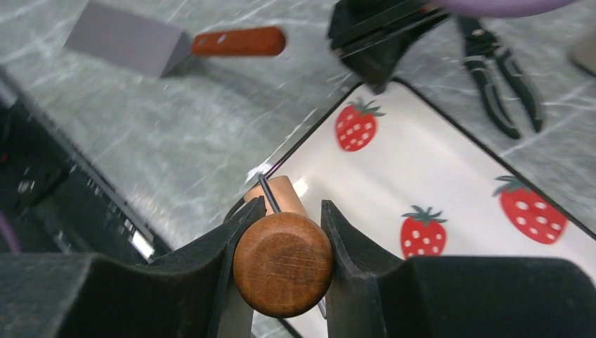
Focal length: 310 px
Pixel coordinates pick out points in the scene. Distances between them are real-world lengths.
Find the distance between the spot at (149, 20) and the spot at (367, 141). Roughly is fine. Approx. 305 millimeters
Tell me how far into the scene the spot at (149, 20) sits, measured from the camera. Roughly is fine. Approx. 373 millimeters
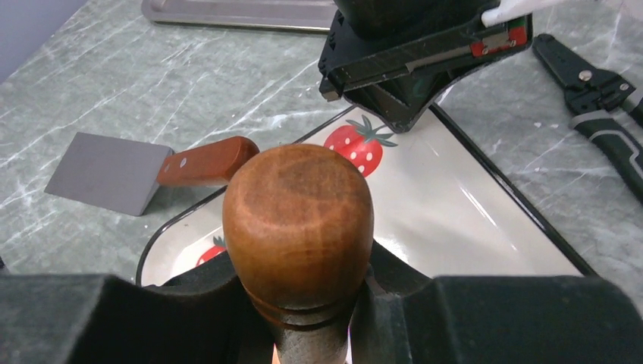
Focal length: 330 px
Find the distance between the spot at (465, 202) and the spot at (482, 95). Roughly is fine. Approx. 84 millimeters
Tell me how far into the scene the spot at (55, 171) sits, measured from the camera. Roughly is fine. Approx. 319 millimeters
